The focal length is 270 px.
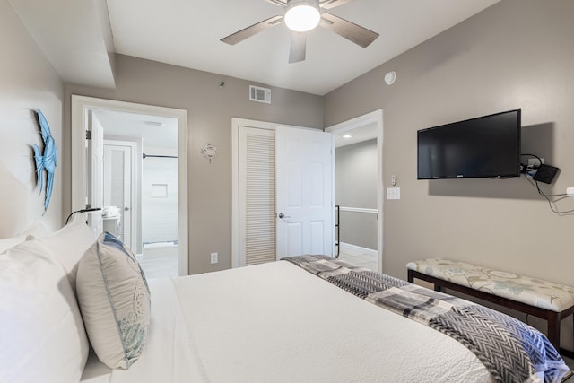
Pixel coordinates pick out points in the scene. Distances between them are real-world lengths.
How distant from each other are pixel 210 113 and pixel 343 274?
2.45 meters

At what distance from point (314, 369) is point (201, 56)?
3.02 m

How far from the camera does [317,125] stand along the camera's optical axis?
13.2 ft

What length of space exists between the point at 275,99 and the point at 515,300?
10.5 feet

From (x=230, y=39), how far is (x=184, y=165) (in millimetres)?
1558

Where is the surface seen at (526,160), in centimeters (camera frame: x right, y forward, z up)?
(171, 193, 23)

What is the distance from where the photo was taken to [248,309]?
129cm

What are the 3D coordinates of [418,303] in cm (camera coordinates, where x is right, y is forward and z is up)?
(62, 127, -53)

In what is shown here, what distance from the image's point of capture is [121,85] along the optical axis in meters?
2.80

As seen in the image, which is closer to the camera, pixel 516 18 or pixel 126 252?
pixel 126 252

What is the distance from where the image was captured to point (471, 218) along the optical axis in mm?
2264

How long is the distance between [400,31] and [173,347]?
2887 millimetres

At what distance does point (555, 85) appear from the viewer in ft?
5.92

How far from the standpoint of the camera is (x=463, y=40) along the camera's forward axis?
2.30m

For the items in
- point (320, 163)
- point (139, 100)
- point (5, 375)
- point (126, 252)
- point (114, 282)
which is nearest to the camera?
point (5, 375)

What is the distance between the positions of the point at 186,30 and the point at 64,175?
1.78 m

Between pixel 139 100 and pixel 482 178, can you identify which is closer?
pixel 482 178

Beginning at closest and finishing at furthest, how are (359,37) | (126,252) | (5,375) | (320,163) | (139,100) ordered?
1. (5,375)
2. (126,252)
3. (359,37)
4. (139,100)
5. (320,163)

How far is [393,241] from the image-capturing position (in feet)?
9.60

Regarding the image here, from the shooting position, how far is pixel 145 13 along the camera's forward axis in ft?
7.11

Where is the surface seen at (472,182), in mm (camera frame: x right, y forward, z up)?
(1562, 2266, 76)

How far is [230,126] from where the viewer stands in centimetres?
333

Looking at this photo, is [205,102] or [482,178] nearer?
[482,178]
